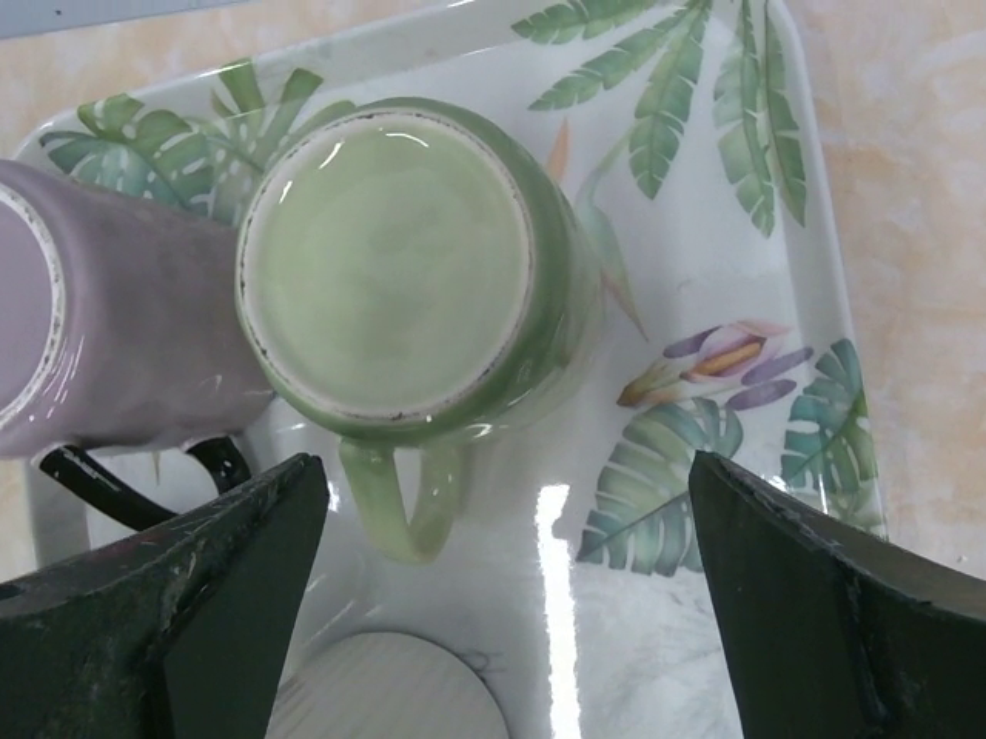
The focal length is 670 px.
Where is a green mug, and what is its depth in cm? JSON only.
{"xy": [421, 277], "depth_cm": 14.7}
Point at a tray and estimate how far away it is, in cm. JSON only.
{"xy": [647, 91], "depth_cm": 22.6}
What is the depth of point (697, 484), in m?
0.147
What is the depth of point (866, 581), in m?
0.078
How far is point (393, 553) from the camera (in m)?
0.191
